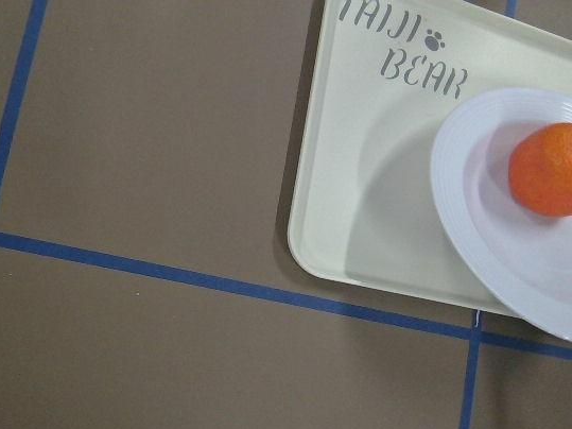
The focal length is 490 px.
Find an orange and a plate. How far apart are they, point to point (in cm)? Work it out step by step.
Orange: at (540, 165), depth ≈ 38.9 cm
Plate: at (516, 250), depth ≈ 40.5 cm
Gap in the image plane ≈ 6.8 cm
Depth gap = 40.5 − 38.9 = 1.6 cm
Distance = √(gap in the image plane² + depth gap²) = √(6.8² + 1.6²) = 7.0 cm
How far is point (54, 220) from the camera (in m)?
0.350
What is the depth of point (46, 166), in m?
0.352
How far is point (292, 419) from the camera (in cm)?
37.7
